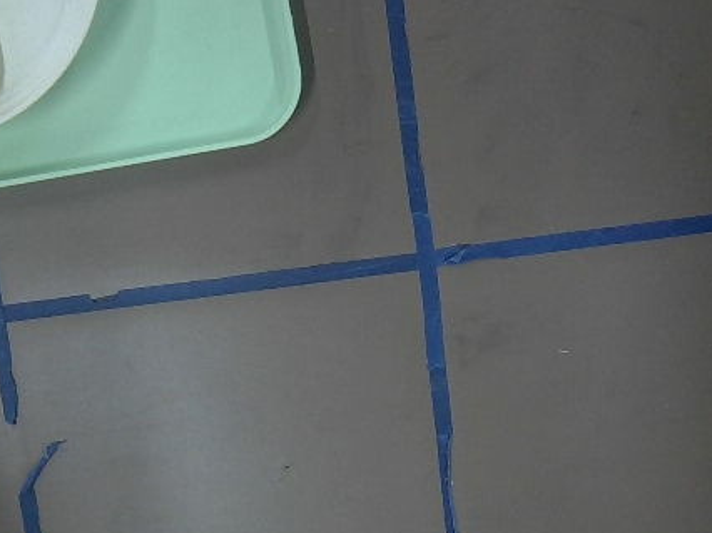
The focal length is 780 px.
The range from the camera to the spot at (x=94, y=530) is 447 mm.
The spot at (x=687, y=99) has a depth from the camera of 429 mm.
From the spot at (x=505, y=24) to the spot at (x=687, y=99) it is 108 mm.
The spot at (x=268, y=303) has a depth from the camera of 436 mm.
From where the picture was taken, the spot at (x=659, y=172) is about 433 mm away.
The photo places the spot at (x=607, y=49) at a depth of 425 mm.
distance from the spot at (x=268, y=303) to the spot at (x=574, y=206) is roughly 179 mm
